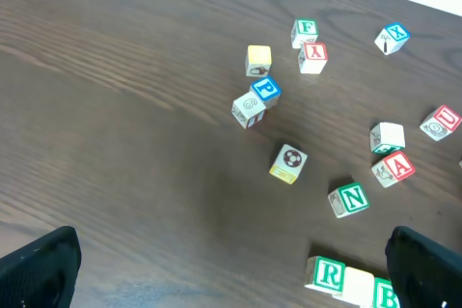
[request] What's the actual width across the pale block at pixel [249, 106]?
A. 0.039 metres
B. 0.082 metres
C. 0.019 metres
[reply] A
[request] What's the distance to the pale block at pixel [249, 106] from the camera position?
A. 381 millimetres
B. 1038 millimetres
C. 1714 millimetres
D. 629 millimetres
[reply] A
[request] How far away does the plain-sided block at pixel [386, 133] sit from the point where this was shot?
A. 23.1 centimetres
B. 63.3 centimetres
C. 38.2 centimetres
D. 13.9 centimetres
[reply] C
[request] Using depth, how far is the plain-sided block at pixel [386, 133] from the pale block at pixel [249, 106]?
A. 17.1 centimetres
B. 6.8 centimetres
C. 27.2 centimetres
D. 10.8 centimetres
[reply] A
